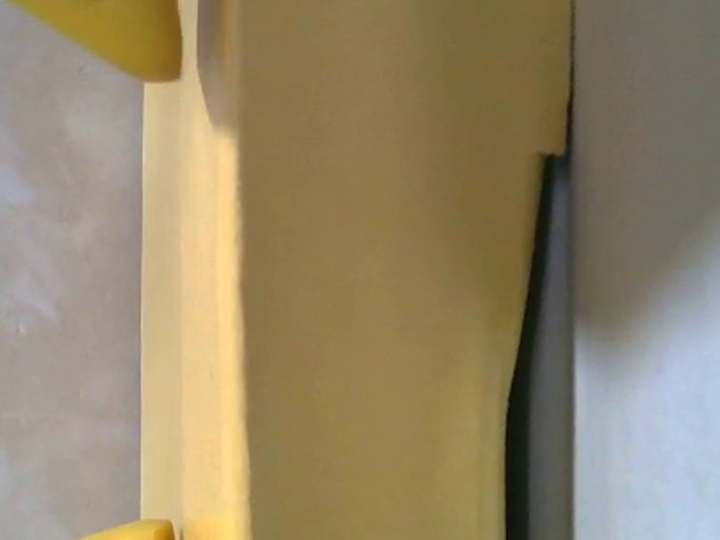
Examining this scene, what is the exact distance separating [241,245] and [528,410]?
0.028m

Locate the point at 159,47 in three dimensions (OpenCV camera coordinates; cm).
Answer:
(-1.8, -2.0, 6.3)

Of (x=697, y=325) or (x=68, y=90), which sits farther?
(x=68, y=90)

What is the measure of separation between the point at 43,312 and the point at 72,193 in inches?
1.25

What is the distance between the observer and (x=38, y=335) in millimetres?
177

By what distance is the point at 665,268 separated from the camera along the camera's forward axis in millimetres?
51

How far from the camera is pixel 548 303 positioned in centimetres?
5.8

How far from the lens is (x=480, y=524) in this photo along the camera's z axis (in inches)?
2.27

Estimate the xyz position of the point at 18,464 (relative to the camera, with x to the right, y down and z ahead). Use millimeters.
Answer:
(-88, 50, 176)

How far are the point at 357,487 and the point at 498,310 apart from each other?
0.060 feet

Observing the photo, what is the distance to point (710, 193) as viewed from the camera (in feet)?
0.162

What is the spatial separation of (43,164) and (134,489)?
0.088 m

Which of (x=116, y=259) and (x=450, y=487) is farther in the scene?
(x=116, y=259)

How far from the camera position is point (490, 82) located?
57mm

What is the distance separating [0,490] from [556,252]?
17.0 cm

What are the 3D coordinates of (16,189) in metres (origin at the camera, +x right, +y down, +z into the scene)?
(-0.088, -0.021, 0.177)

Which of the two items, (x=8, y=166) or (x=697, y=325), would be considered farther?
(x=8, y=166)

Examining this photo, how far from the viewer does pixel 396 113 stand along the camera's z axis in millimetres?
55

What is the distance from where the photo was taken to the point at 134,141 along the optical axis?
0.182 meters

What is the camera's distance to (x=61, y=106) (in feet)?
0.589
